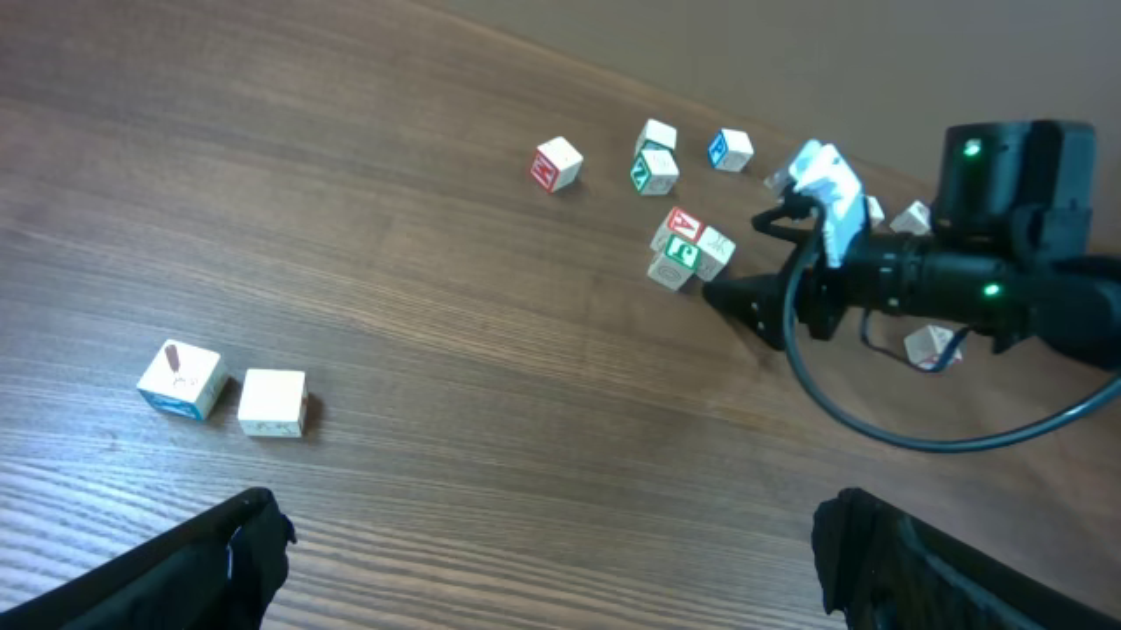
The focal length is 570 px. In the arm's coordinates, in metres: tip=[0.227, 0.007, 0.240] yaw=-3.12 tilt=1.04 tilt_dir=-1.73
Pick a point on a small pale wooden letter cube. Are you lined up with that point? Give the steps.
Small pale wooden letter cube: at (675, 261)
Where the gripper would land if it went straight down: (417, 617)
Gap right in the picture ≈ 0.167 m
Gap up in the picture ≈ 0.257 m
Picture right, in the arm's axes = (cos(yaw), sin(yaw)) = (cos(-3.12), sin(-3.12)) = (-1.000, -0.022)
Picture up, in the arm's axes = (-sin(yaw), cos(yaw)) = (0.022, -1.000)
Move = gap right · picture right + gap up · picture up = 0.167 · (-1.000, -0.022) + 0.257 · (0.022, -1.000) = (-0.161, -0.261) m
New position = tip + move = (0.227, 0.007) + (-0.161, -0.261) = (0.066, -0.254) m
Length of the move = √((-0.161)² + (-0.261)²) = 0.307 m
Lined up (within 0.02 m)? 0.307 ≥ 0.02, so no
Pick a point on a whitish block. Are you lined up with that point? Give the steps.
Whitish block: at (184, 377)
Where the gripper would land if it went straight down: (417, 617)
Gap right in the picture ≈ -0.140 m
Gap up in the picture ≈ 0.108 m
Picture right, in the arm's axes = (cos(yaw), sin(yaw)) = (cos(-3.12), sin(-3.12)) = (-1.000, -0.022)
Picture up, in the arm's axes = (-sin(yaw), cos(yaw)) = (0.022, -1.000)
Move = gap right · picture right + gap up · picture up = -0.140 · (-1.000, -0.022) + 0.108 · (0.022, -1.000) = (0.142, -0.105) m
New position = tip + move = (0.227, 0.007) + (0.142, -0.105) = (0.369, -0.098) m
Length of the move = √(0.142² + (-0.105)²) = 0.177 m
Lined up (within 0.02 m)? 0.177 ≥ 0.02, so no
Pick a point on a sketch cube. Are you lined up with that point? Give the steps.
Sketch cube: at (655, 174)
Where the gripper would land if it went straight down: (417, 617)
Gap right in the picture ≈ 0.158 m
Gap up in the picture ≈ 0.352 m
Picture right, in the arm's axes = (cos(yaw), sin(yaw)) = (cos(-3.12), sin(-3.12)) = (-1.000, -0.022)
Picture up, in the arm's axes = (-sin(yaw), cos(yaw)) = (0.022, -1.000)
Move = gap right · picture right + gap up · picture up = 0.158 · (-1.000, -0.022) + 0.352 · (0.022, -1.000) = (-0.150, -0.355) m
New position = tip + move = (0.227, 0.007) + (-0.150, -0.355) = (0.077, -0.348) m
Length of the move = √((-0.150)² + (-0.355)²) = 0.385 m
Lined up (within 0.02 m)? 0.385 ≥ 0.02, so no
